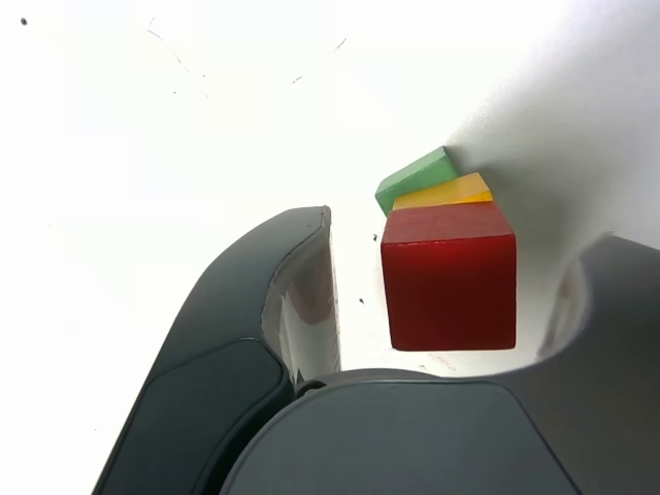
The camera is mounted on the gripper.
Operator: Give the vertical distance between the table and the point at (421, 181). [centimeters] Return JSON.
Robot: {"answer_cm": 3.8}
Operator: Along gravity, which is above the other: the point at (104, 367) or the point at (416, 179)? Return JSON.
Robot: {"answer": "point at (416, 179)"}
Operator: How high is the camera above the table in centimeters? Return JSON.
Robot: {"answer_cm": 23.8}
